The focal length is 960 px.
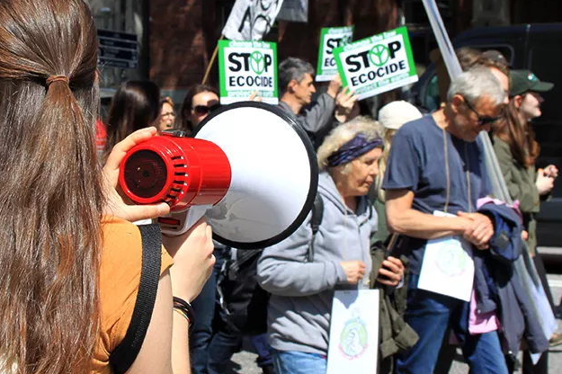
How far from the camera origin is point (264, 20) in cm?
901

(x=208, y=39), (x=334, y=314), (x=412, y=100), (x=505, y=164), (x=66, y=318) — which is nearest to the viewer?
(x=66, y=318)

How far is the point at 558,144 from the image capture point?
1058 centimetres

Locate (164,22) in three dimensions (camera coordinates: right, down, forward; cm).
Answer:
(-194, -273, 1576)

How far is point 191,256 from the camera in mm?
1679

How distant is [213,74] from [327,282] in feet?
52.0

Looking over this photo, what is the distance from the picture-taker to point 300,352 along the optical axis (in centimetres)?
357

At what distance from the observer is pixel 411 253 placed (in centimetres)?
417

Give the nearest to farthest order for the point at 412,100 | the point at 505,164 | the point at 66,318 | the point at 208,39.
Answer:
the point at 66,318
the point at 505,164
the point at 412,100
the point at 208,39

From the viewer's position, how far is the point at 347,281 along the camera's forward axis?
3622 mm

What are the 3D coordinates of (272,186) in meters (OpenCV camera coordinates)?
(-0.02, 0.00, 1.96)

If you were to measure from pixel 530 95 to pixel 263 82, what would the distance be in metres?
2.37

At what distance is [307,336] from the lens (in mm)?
3594

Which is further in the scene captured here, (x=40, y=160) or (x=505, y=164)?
(x=505, y=164)

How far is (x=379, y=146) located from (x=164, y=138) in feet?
7.40

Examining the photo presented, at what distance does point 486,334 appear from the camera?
4.18m

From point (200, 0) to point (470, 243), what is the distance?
15.1 m

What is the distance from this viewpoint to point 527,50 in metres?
10.6

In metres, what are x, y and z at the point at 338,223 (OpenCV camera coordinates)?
(0.22, 0.14, 3.76)

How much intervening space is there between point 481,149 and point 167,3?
12.6 m

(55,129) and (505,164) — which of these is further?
(505,164)

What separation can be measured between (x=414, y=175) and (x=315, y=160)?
207cm
